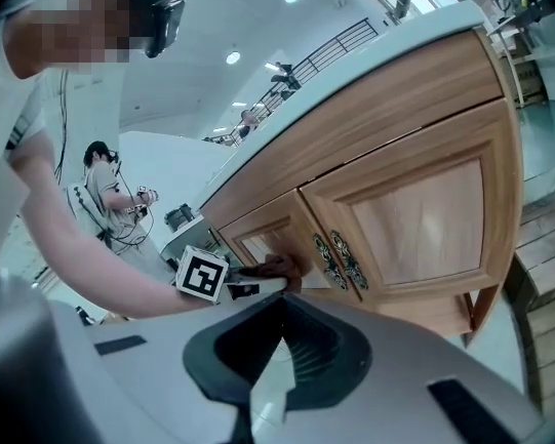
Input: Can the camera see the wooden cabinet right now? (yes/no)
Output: yes
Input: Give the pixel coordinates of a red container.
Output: I'd need a view that shows the red container, and this one doesn't.
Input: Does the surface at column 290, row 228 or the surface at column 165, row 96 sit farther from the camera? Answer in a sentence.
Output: I think the surface at column 165, row 96.
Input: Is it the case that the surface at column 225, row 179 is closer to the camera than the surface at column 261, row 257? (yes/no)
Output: yes
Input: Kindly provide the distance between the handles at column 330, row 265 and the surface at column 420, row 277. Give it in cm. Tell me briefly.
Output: 14.7 cm
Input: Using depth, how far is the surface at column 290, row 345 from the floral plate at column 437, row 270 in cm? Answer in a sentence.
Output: I don't see any floral plate in this image.
